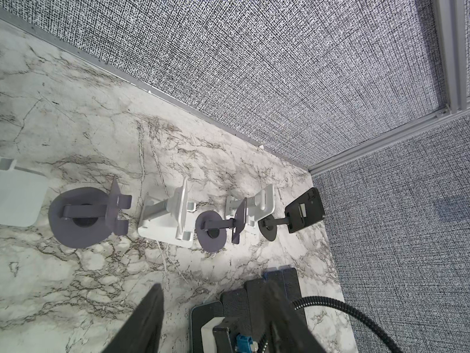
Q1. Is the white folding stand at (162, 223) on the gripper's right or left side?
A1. left

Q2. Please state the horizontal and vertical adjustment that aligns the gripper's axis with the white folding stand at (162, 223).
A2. 8.7 cm left / 13.7 cm down

